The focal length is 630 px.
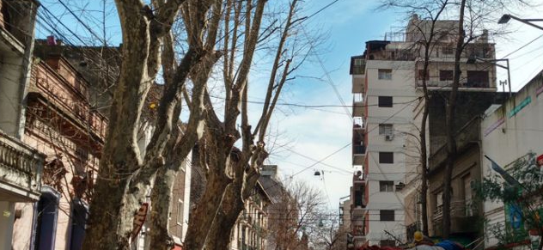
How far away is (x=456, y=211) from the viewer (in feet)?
77.7

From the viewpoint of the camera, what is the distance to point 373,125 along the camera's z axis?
5452 cm

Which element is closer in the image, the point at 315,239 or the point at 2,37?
the point at 2,37

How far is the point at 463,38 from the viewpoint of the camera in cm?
1988

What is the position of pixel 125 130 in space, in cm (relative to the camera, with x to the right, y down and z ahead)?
(-191, 7, 825)

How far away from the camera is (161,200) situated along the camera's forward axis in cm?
1337

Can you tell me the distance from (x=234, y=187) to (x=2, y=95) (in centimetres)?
664

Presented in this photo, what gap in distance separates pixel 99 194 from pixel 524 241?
9.97 meters

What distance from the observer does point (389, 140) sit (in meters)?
53.8

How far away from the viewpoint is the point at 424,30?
2774 cm

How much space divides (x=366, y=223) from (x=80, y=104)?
138 ft

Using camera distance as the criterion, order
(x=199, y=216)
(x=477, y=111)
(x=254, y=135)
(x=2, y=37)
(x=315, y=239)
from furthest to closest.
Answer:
(x=315, y=239)
(x=477, y=111)
(x=254, y=135)
(x=199, y=216)
(x=2, y=37)

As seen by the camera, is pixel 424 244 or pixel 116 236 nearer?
pixel 116 236

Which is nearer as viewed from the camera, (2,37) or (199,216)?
(2,37)

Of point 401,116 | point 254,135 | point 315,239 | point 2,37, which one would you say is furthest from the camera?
point 315,239

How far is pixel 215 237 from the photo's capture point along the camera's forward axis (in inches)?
683

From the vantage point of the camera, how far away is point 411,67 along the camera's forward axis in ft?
128

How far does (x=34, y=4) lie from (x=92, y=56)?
3709 mm

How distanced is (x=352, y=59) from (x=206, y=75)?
50.6m

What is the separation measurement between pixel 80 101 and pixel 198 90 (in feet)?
15.8

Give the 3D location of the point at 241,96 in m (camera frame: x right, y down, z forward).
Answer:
(-0.81, -0.78, 17.38)

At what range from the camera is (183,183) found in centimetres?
3072

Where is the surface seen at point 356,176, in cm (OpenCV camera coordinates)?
(916, 552, 6732)
